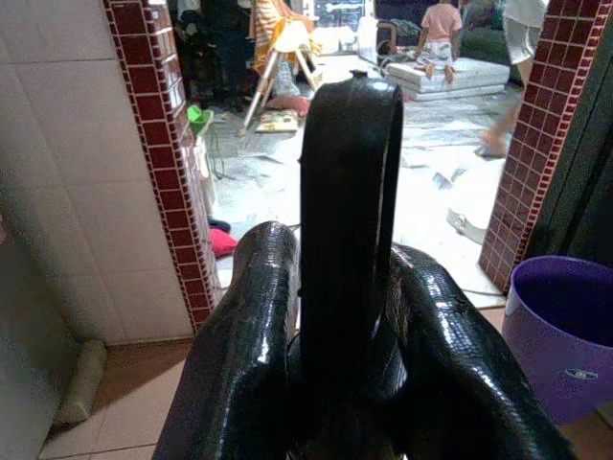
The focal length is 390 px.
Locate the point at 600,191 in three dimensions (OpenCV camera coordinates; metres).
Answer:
(0.754, -0.094, 1.000)

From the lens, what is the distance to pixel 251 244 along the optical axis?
84 millimetres

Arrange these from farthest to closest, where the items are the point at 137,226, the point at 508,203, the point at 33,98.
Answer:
the point at 508,203 > the point at 137,226 > the point at 33,98

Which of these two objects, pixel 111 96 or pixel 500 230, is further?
pixel 500 230

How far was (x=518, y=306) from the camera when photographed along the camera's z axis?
2.577 feet

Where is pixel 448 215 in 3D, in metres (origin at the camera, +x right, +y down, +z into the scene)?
(0.565, -0.051, 1.561)

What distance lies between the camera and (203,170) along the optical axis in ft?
4.14

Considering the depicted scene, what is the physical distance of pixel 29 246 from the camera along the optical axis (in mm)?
912

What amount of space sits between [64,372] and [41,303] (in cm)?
17.9

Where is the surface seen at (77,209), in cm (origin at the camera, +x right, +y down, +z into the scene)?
(-52.0, -4.2, 87.7)

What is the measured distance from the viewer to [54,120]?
773 mm

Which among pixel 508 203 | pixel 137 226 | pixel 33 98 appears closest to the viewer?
pixel 33 98

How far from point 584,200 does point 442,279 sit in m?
1.20

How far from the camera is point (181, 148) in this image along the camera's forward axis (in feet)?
2.73

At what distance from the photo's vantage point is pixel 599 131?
946 millimetres

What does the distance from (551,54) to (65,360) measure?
54.43 inches

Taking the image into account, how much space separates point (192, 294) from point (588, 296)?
0.95 m

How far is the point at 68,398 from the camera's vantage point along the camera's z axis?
35.19 inches

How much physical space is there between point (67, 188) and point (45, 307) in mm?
270

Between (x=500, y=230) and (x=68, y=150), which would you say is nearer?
(x=68, y=150)

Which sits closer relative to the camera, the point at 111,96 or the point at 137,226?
the point at 111,96

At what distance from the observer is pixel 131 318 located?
105.7 centimetres

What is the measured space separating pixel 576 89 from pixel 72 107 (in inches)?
42.97
